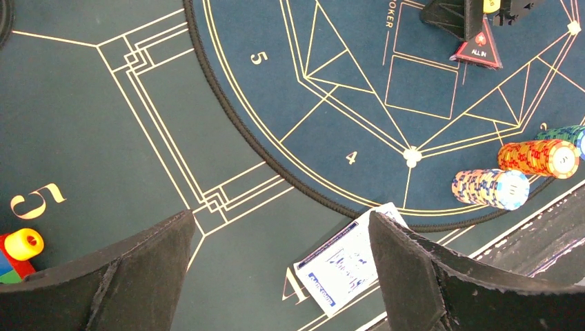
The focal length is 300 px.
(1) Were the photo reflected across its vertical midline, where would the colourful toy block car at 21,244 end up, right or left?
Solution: Right.
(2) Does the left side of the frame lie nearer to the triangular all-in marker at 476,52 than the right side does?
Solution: No.
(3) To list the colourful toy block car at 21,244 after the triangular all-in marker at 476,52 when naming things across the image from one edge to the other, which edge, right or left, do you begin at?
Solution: Right.
